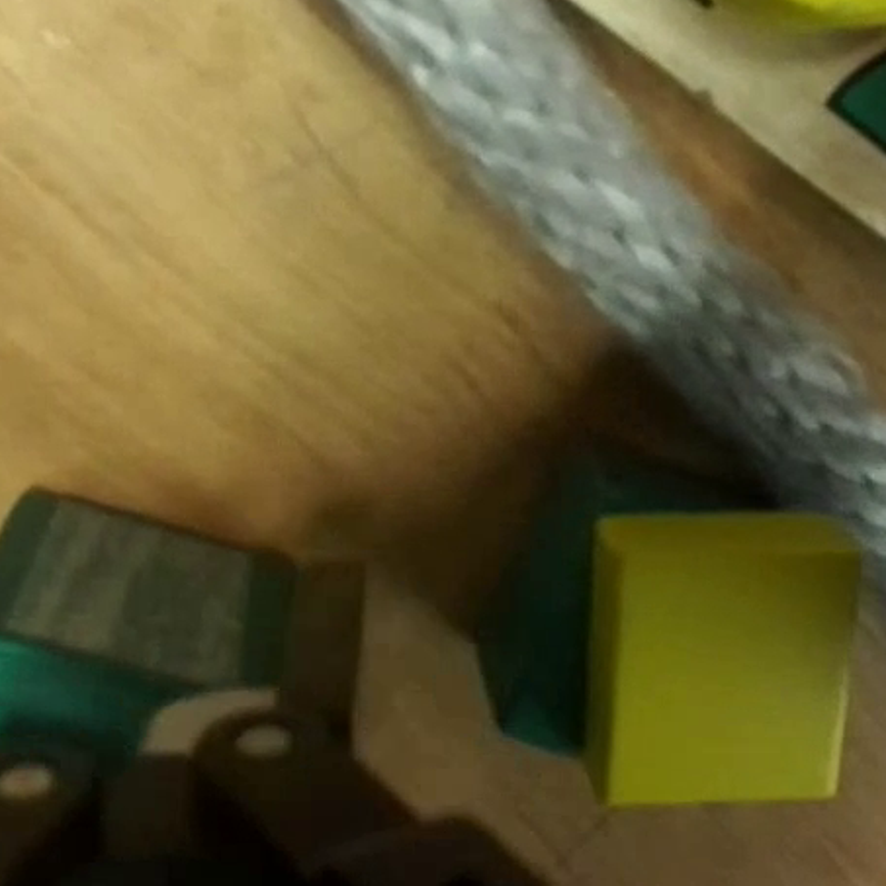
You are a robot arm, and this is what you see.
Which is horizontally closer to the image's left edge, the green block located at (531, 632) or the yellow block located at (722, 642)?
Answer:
the green block
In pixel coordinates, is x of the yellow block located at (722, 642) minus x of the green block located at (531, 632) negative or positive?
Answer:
positive
